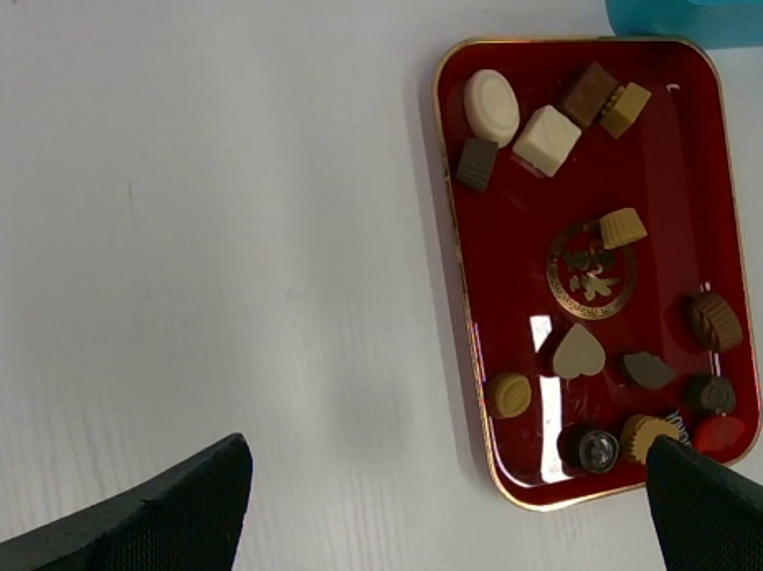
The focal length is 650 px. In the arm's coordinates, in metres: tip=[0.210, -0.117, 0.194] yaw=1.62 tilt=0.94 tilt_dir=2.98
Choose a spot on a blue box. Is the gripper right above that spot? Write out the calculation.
Blue box: pixel (646, 5)
Spot straight below the gripper: (352, 426)
Error right in the image ≈ 0.145 m
Error up in the image ≈ 0.217 m
Image right, in the arm's axes = (cos(yaw), sin(yaw)) = (cos(1.62), sin(1.62)) = (-0.049, 0.999)
Image up, in the arm's axes = (-sin(yaw), cos(yaw)) = (-0.999, -0.049)
Move = error right × image right + error up × image up = 0.145 × (-0.049, 0.999) + 0.217 × (-0.999, -0.049) = (-0.224, 0.134) m
New position = tip + move = (0.210, -0.117) + (-0.224, 0.134) = (-0.014, 0.017) m
Distance to move = √((-0.224)² + 0.134²) = 0.261 m
Lined up (within 0.02 m)? 0.261 ≥ 0.02, so no
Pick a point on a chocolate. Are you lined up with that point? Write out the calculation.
Chocolate: pixel (590, 91)
Spot straight below the gripper: (352, 426)
Error right in the image ≈ 0.119 m
Error up in the image ≈ 0.173 m
Image right, in the arm's axes = (cos(yaw), sin(yaw)) = (cos(1.62), sin(1.62)) = (-0.049, 0.999)
Image up, in the arm's axes = (-sin(yaw), cos(yaw)) = (-0.999, -0.049)
Move = error right × image right + error up × image up = 0.119 × (-0.049, 0.999) + 0.173 × (-0.999, -0.049) = (-0.179, 0.110) m
New position = tip + move = (0.210, -0.117) + (-0.179, 0.110) = (0.031, -0.007) m
Distance to move = √((-0.179)² + 0.110²) = 0.210 m
Lined up (within 0.02 m)? 0.210 ≥ 0.02, so no
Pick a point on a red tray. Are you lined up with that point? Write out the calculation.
Red tray: pixel (664, 170)
Spot straight below the gripper: (352, 426)
Error right in the image ≈ 0.173 m
Error up in the image ≈ 0.143 m
Image right, in the arm's axes = (cos(yaw), sin(yaw)) = (cos(1.62), sin(1.62)) = (-0.049, 0.999)
Image up, in the arm's axes = (-sin(yaw), cos(yaw)) = (-0.999, -0.049)
Move = error right × image right + error up × image up = 0.173 × (-0.049, 0.999) + 0.143 × (-0.999, -0.049) = (-0.151, 0.166) m
New position = tip + move = (0.210, -0.117) + (-0.151, 0.166) = (0.059, 0.049) m
Distance to move = √((-0.151)² + 0.166²) = 0.224 m
Lined up (within 0.02 m)? 0.224 ≥ 0.02, so no
